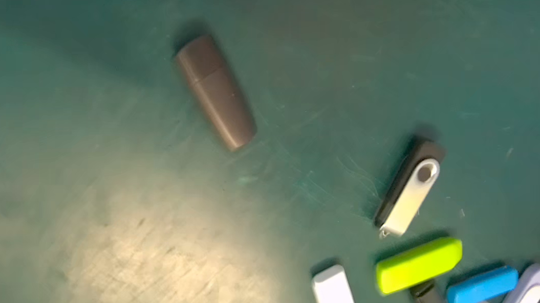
how wide would u say the dark grey flash drive at x=199, y=59 is Answer: 0.020 m
what length is the dark grey flash drive at x=199, y=59 Answer: 0.053 m
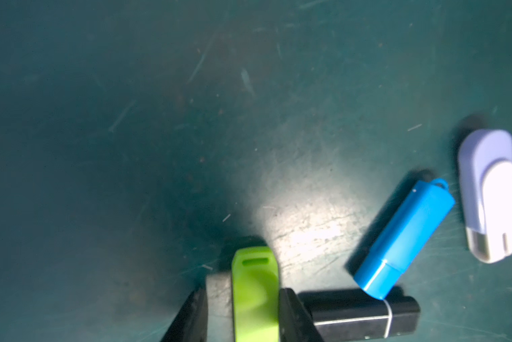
what length is the blue flash drive at x=427, y=204 Answer: 0.056 m
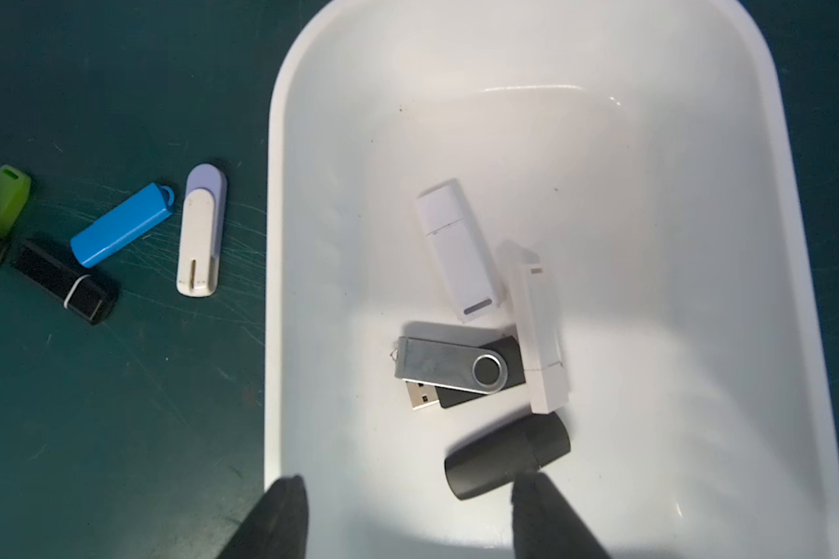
what length is the white usb flash drive at x=441, y=212 Answer: 0.060 m
